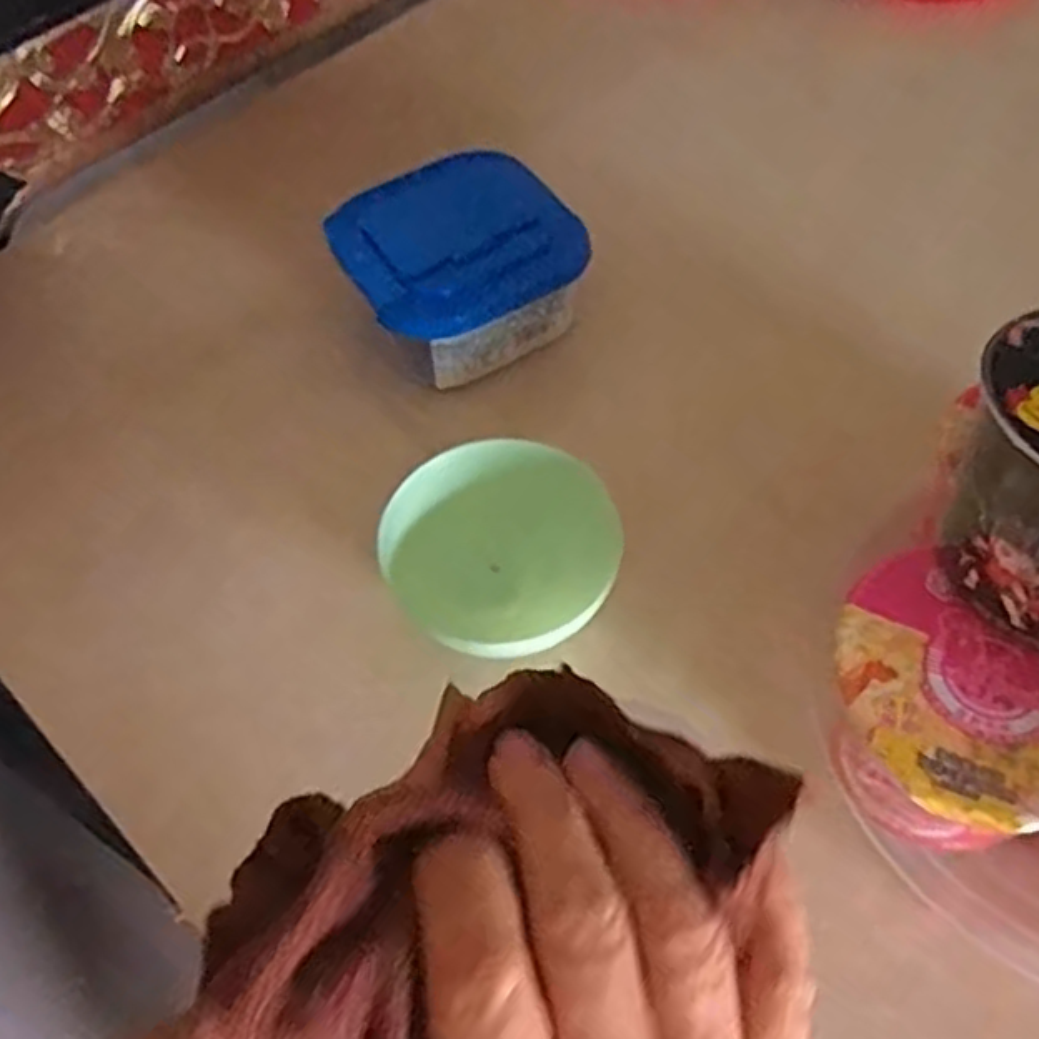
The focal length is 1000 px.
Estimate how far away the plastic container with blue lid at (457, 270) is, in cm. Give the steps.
Opposite edges: (378, 324), (575, 214)
Real size ≈ 11.5 cm
Size in the image = √((575 − 378)² + (324 − 214)²) = 226 px
Distance = focal length × real size / size in the image = 1000 × 11.5 / 226 = 50.9 cm
